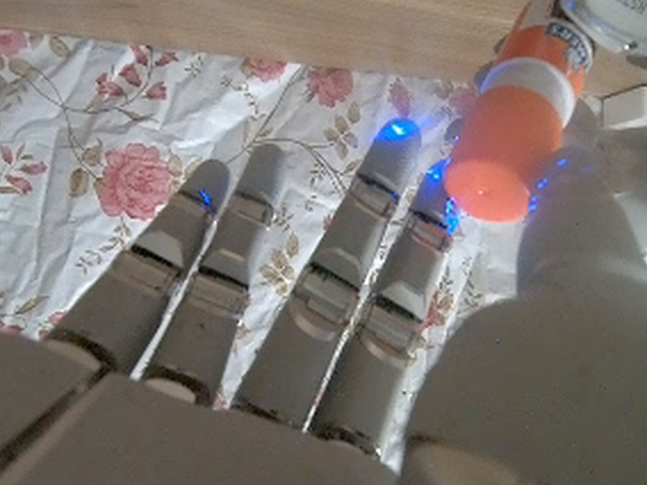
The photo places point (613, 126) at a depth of 82 cm.
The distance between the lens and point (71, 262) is 55 cm.
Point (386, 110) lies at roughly 69 cm from the camera.
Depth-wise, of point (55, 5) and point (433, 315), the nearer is point (55, 5).
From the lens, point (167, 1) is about 49 cm away.
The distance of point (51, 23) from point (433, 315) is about 53 cm.
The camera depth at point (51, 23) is 53 cm.
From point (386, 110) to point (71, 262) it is 42 cm.
